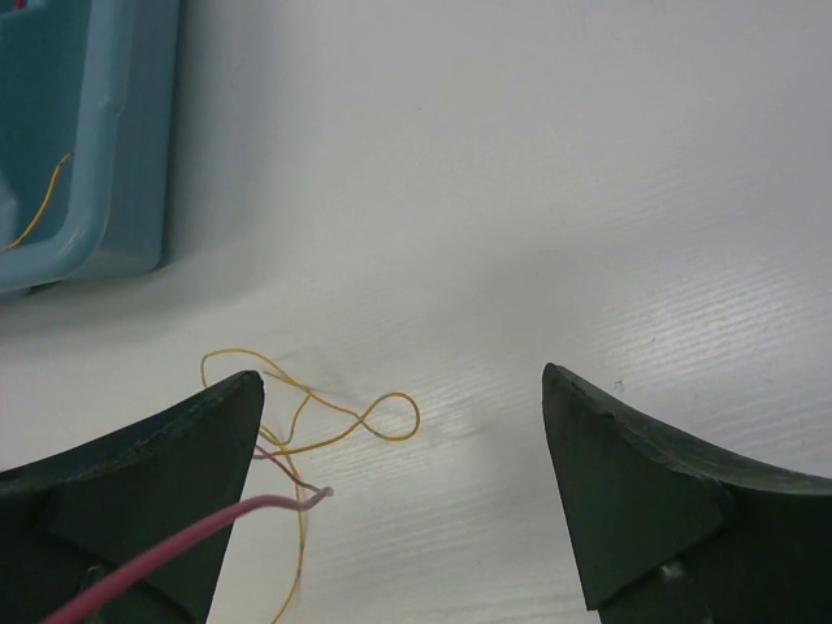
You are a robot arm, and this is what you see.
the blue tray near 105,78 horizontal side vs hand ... Left.
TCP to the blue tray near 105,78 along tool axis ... 6.8 in.
